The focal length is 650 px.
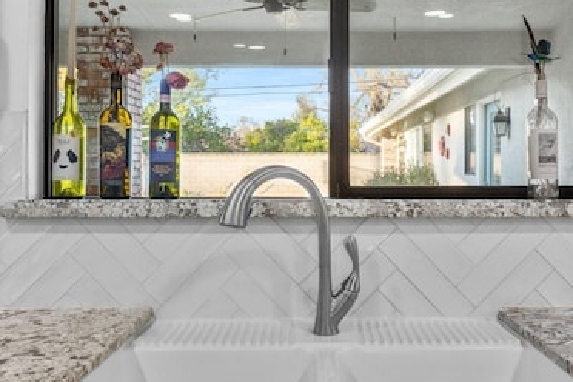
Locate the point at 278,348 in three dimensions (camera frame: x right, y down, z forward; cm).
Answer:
(-2, 32, 134)

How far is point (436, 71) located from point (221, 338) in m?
0.88

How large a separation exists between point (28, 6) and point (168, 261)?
0.70 metres

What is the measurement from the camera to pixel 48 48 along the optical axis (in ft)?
5.56

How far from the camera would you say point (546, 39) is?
1634 millimetres

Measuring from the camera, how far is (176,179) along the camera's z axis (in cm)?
164

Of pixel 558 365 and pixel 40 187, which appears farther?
pixel 40 187

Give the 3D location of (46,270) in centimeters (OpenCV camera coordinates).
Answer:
(-56, 19, 158)

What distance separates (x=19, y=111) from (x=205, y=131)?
452 millimetres

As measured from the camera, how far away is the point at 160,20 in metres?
1.75

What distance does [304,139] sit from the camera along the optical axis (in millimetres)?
1733

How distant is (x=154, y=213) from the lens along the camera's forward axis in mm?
1527

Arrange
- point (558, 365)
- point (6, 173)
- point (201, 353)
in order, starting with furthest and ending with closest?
point (6, 173) > point (201, 353) > point (558, 365)

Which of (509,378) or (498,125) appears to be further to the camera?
(498,125)

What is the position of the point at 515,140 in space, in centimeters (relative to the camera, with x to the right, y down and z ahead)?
(60, -13, 167)

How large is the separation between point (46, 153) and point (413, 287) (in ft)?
3.21

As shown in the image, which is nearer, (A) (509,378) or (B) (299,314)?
(A) (509,378)

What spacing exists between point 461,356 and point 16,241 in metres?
1.05

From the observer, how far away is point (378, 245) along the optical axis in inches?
60.5

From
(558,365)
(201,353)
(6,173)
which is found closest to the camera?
(558,365)

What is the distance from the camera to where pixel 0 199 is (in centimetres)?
159

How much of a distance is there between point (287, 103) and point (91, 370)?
0.87 m

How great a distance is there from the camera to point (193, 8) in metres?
1.74
